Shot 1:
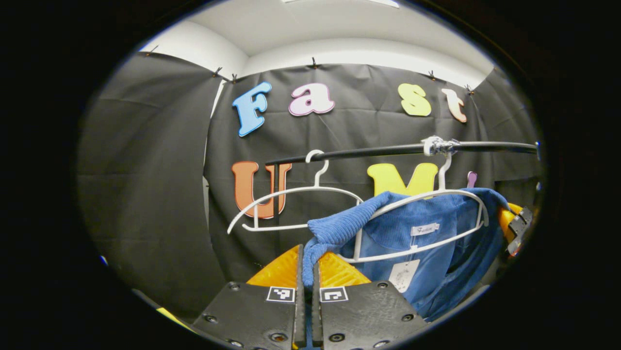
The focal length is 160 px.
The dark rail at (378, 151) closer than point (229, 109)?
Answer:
yes
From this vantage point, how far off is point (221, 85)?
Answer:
The depth is 689 millimetres.
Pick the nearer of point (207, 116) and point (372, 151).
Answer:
Point (372, 151) is nearer the lens.
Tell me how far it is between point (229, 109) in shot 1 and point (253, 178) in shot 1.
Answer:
I get 465 millimetres.
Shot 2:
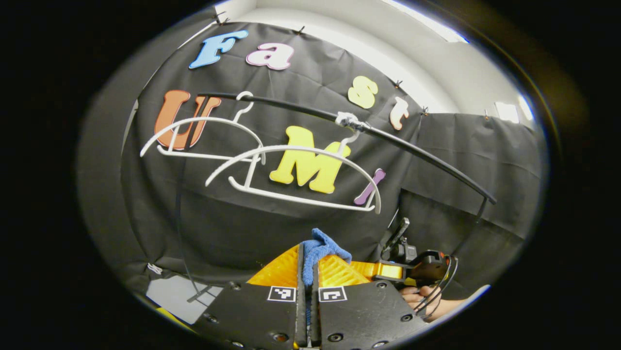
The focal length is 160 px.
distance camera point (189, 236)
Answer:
Its depth is about 526 millimetres.
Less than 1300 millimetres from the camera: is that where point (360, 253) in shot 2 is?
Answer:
yes
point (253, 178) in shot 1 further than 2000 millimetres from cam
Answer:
no
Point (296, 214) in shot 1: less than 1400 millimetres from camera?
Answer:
yes
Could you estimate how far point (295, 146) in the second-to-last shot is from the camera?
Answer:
That's 625 millimetres.
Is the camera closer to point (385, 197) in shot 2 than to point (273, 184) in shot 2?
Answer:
no
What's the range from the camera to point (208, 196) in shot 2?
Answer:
That's 528 millimetres.
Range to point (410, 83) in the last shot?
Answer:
That's 787 millimetres.
